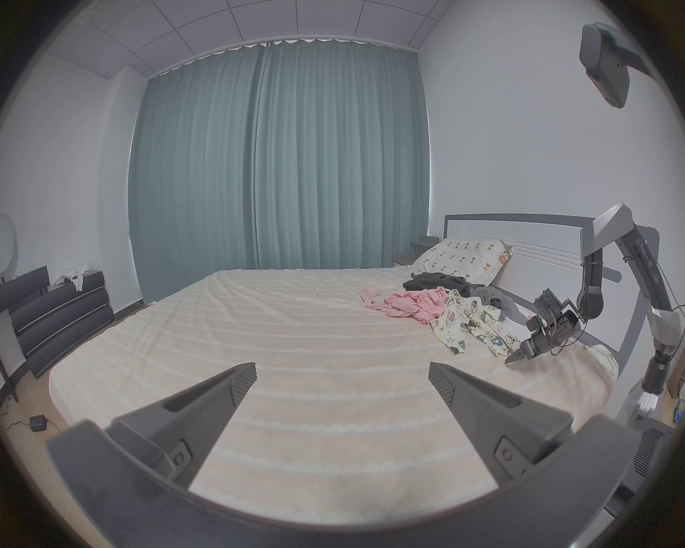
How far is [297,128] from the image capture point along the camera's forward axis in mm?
1385

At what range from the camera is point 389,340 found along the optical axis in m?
0.546

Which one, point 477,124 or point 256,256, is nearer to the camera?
point 477,124

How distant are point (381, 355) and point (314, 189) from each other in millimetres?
1472

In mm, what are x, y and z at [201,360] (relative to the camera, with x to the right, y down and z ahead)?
(-394, 245, 415)

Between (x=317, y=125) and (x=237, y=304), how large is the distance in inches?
64.33

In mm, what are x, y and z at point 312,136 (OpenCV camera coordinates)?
(-257, -1229, 1412)

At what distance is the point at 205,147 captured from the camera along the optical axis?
129.1cm

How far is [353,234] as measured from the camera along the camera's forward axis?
169.5 centimetres

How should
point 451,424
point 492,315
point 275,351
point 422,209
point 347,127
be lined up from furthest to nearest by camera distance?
point 422,209 > point 347,127 > point 492,315 > point 275,351 > point 451,424

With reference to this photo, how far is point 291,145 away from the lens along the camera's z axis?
4.637ft

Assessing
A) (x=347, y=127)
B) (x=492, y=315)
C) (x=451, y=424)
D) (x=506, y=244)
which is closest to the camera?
(x=451, y=424)

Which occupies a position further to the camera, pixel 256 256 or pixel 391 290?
pixel 256 256

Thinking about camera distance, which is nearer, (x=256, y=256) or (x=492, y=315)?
(x=492, y=315)

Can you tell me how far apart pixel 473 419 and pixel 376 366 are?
0.423 metres

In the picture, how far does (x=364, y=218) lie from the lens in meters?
1.676

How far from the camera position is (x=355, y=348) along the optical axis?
20.10 inches

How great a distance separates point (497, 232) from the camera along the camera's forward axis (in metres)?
0.884

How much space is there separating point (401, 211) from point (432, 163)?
58.8 cm

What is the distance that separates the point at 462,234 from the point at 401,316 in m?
0.999

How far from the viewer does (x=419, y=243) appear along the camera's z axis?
5.745ft

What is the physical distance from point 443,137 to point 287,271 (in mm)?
1805

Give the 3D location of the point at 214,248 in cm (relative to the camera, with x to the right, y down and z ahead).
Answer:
(-120.1, -23.3, 153.1)
